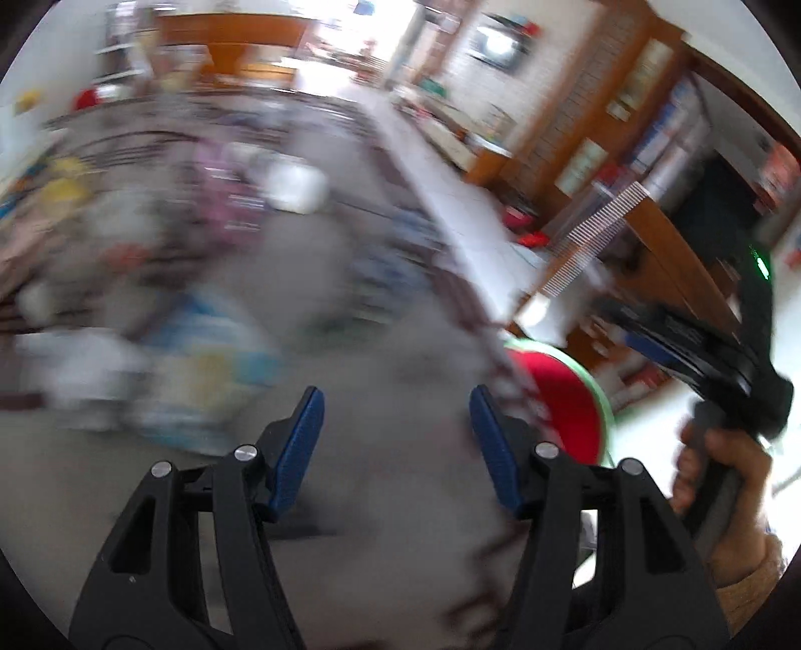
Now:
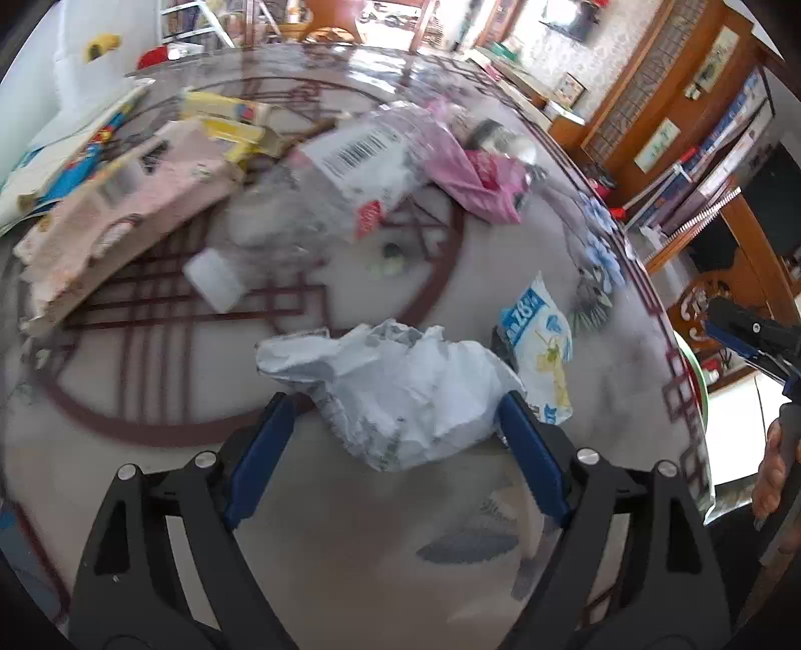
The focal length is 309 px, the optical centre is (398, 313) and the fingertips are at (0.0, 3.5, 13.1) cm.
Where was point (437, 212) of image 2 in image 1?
[196, 245]
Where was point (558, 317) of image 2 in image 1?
[232, 326]
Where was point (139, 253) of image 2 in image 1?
[5, 294]
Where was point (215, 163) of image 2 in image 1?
[50, 221]
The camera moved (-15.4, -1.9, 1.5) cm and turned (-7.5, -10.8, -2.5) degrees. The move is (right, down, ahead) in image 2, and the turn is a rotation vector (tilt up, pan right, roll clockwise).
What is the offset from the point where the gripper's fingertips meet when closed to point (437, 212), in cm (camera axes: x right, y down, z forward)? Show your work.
In image 1: (196, 245)
Lens distortion: too large to triangulate
Depth ≈ 22.0 cm
Right of the camera ≈ 2.9 cm
Down from the camera ≈ -7.6 cm
Offset = (right, down, depth) - fingertips = (2.9, -7.6, 22.0) - (0.0, 3.5, 13.1) = (2.9, -11.1, 8.9) cm
Would the fingertips close on that exact spot? no
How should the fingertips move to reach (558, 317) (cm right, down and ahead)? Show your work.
In image 1: (232, 326)
Lens distortion: too large to triangulate
Depth ≈ 15.4 cm
Right of the camera ≈ 8.8 cm
Down from the camera ≈ 0.2 cm
Offset = (right, down, depth) - fingertips = (8.8, 0.2, 15.4) - (0.0, 3.5, 13.1) = (8.8, -3.3, 2.3) cm
Would the fingertips close on that exact spot? no
